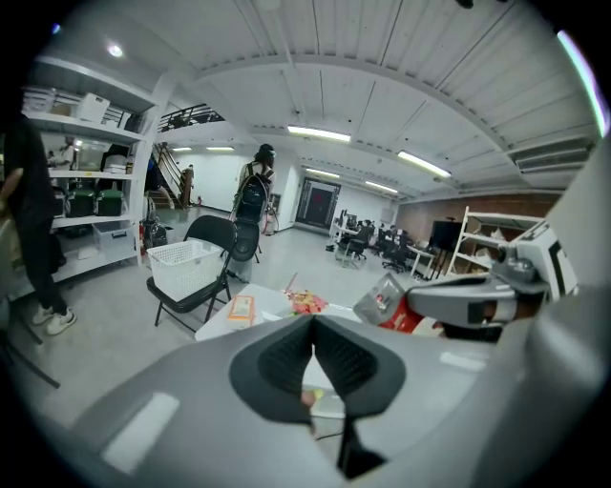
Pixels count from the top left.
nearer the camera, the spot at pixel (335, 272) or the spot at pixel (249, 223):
the spot at pixel (249, 223)
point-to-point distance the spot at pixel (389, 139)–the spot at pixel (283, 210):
3.62 meters
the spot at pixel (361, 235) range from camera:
3.10 meters
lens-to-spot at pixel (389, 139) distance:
2.37 meters
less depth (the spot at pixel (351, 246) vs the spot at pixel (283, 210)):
the spot at pixel (351, 246)
